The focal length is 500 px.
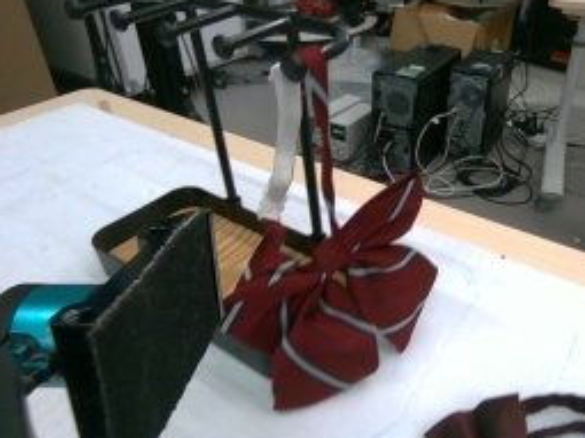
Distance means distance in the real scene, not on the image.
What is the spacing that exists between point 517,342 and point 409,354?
0.072 meters

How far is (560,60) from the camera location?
240.5cm

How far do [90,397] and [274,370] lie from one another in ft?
0.702

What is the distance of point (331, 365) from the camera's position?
27.5 centimetres

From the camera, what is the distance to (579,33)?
1.424 metres

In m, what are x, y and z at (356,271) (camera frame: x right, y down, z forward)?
(0.036, 0.029, 0.272)

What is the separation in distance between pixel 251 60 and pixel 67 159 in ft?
7.757

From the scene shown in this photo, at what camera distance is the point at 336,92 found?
235.7cm

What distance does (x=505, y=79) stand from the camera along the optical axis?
5.485 ft

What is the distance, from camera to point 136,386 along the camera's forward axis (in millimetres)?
73

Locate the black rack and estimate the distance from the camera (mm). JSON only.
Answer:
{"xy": [223, 47], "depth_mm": 251}

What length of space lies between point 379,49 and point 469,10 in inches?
21.09

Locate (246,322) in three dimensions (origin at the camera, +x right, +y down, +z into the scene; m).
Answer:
(-0.022, 0.052, 0.258)

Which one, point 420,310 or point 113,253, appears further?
point 113,253

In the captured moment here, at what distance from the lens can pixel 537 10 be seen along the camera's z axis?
7.547ft

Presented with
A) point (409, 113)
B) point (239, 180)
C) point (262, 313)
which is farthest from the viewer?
point (409, 113)

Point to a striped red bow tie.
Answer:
(338, 285)

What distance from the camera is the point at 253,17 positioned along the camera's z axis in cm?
29.3

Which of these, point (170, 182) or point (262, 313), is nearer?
point (262, 313)
